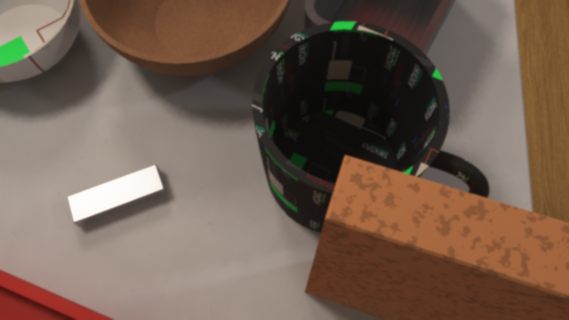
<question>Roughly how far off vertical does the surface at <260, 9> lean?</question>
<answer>49°</answer>
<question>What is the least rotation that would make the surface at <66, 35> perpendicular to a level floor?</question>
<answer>7°</answer>
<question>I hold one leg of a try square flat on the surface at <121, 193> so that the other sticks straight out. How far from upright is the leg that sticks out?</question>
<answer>0°</answer>
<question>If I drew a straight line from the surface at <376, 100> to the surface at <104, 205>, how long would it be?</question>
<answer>0.188 m</answer>
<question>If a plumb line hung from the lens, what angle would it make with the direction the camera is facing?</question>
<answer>22°</answer>
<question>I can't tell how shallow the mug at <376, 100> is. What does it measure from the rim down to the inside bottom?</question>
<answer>0.087 m</answer>
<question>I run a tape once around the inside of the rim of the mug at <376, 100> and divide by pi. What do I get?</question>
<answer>0.090 m</answer>
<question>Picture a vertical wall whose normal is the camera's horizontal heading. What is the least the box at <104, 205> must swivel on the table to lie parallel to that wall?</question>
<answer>22°</answer>
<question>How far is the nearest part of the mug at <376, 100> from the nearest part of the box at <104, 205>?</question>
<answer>0.066 m</answer>
